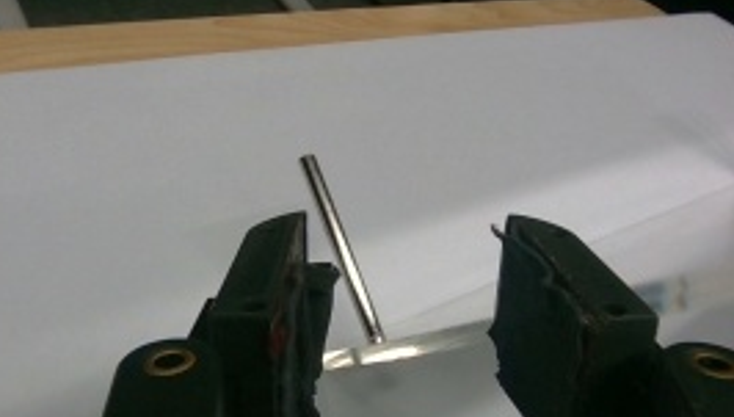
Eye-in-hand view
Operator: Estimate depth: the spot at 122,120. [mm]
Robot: 261 millimetres.
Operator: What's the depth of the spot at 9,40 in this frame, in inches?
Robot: 11.8 inches.
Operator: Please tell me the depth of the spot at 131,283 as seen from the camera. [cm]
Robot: 20.0 centimetres.
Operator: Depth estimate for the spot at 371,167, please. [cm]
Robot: 28.2 centimetres.
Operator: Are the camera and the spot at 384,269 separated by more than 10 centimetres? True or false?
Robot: True.
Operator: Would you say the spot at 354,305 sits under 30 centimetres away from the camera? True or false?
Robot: True.
